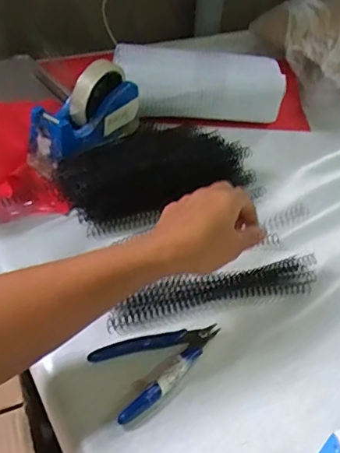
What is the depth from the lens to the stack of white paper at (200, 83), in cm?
72.7
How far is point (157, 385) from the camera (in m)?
0.413
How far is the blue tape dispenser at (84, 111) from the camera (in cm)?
58.7
